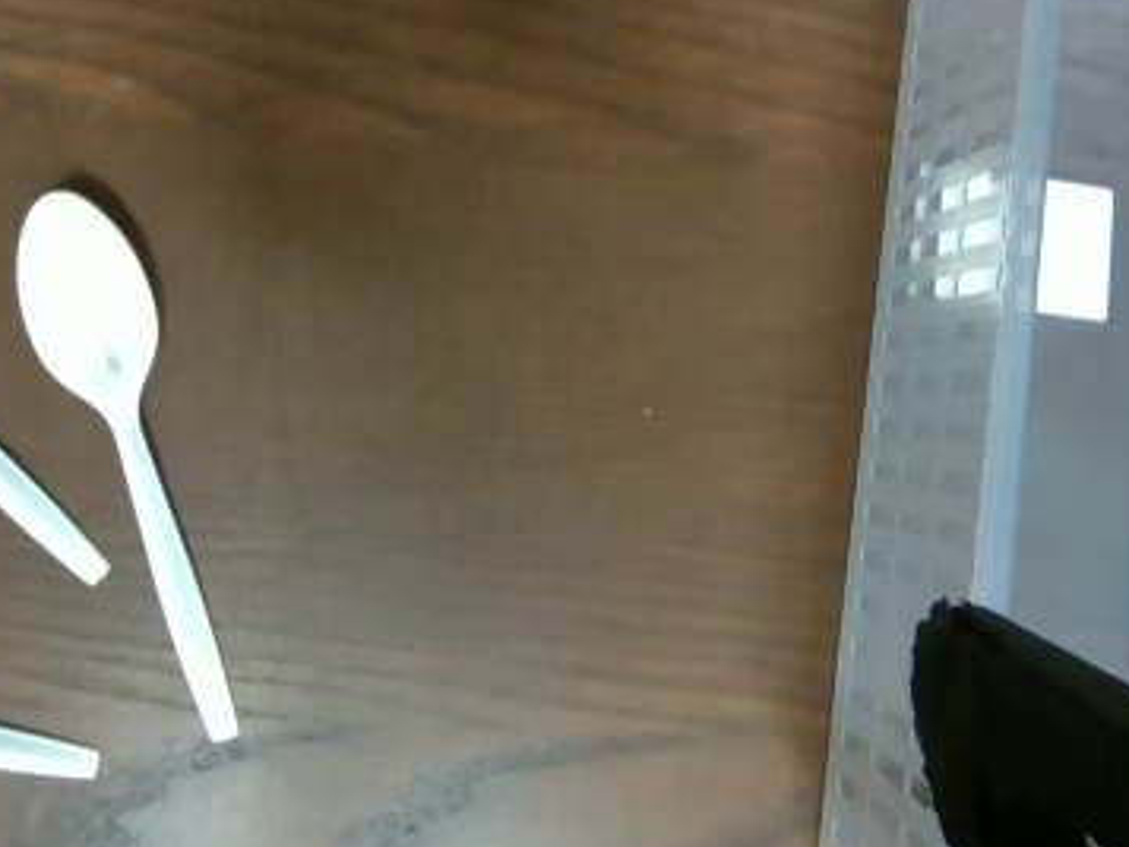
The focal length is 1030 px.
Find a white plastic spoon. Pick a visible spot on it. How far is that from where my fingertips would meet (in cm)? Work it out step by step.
Where the fingertips would meet: at (410, 660), depth: about 9.5 cm
White plastic spoon: at (86, 298), depth: about 30.8 cm
Ahead = object depth - fingertip depth = 30.8 - 9.5 = 21.3 cm
Right of the fingertips: about -9.9 cm
Down from the fingertips: about -3.3 cm
Distance = sqrt(ahead^2 + right^2 + down^2) = sqrt(21.3^2 + (-9.9)^2 + (-3.3)^2) = 23.7 cm
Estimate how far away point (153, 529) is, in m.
0.31
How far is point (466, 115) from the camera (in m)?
0.33
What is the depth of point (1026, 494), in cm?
33.2
